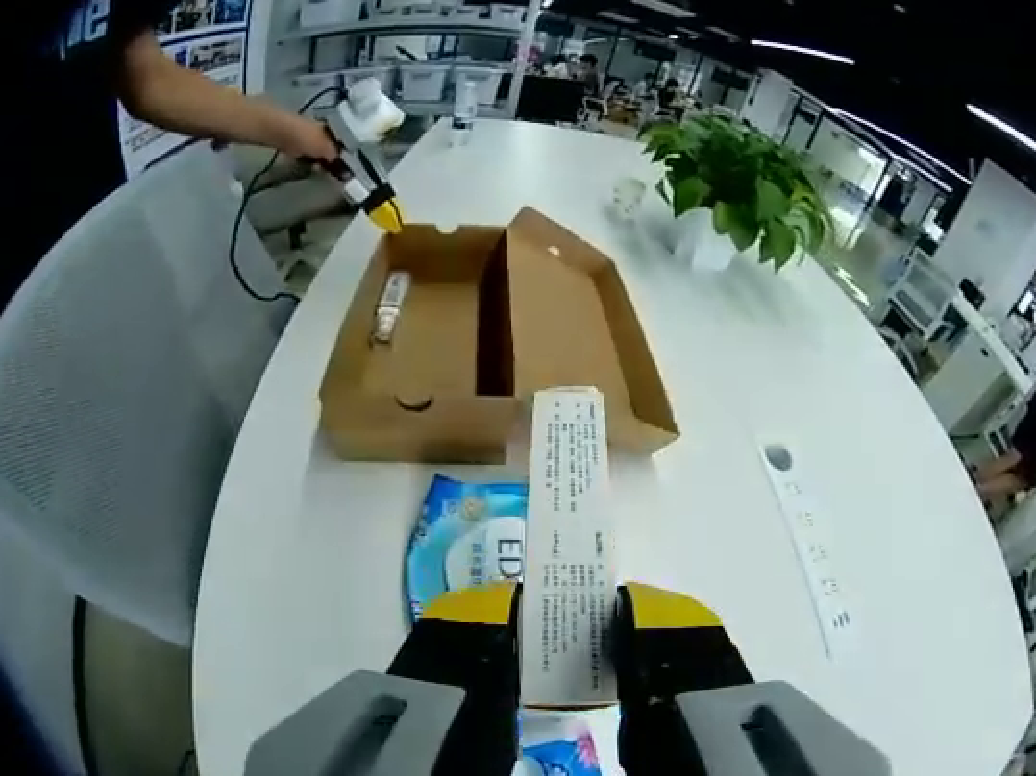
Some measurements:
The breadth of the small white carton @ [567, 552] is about 2.6 centimetres.
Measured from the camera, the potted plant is 56.4 centimetres away.
